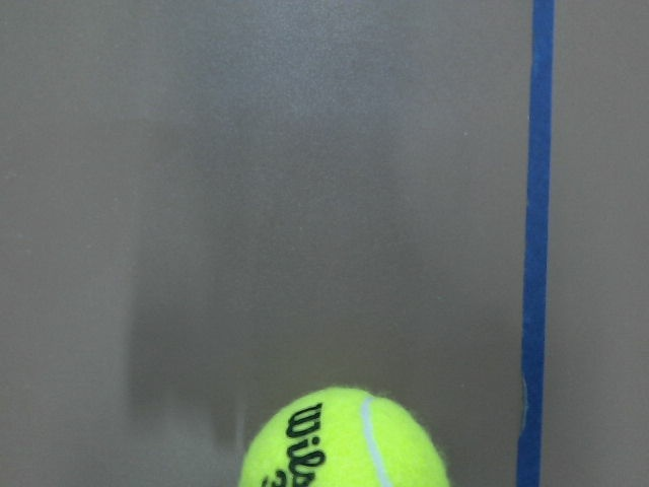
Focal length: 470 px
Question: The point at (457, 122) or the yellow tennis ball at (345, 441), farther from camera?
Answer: The point at (457, 122) sits farther back.

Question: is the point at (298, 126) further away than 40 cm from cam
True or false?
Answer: false

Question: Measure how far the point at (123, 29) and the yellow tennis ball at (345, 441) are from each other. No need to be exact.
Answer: About 18 cm apart.

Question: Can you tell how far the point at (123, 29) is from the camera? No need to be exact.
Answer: 20 cm.

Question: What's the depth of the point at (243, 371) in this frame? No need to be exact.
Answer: I'd estimate 19 cm.

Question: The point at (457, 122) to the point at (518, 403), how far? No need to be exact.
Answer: Roughly 12 cm.

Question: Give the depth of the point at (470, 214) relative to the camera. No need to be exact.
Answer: Somewhere near 20 cm.

